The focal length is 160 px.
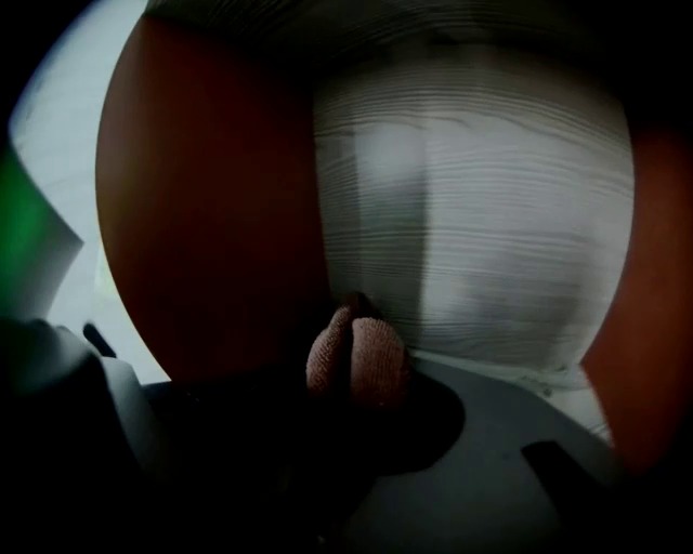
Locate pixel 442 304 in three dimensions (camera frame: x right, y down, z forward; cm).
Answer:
(6.9, 2.3, 11.2)

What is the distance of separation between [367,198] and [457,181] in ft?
0.200

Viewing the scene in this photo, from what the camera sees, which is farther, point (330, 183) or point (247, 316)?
point (330, 183)

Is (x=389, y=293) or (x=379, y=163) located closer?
(x=379, y=163)

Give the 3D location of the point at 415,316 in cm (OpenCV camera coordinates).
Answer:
(5.3, 3.5, 12.6)

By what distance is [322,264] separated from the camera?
0.146m

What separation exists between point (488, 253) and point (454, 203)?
0.128 feet

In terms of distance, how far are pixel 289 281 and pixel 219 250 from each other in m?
0.054

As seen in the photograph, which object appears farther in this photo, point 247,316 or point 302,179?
point 302,179

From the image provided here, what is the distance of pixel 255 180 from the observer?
80 millimetres

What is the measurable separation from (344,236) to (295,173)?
61 millimetres

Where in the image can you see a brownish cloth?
(368, 361)

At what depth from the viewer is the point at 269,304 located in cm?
10.1

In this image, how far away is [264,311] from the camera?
3.89 inches

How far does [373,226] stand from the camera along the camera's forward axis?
0.118 meters

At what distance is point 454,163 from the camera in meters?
0.079

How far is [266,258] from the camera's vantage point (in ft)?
0.316

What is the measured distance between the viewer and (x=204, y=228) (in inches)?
2.40
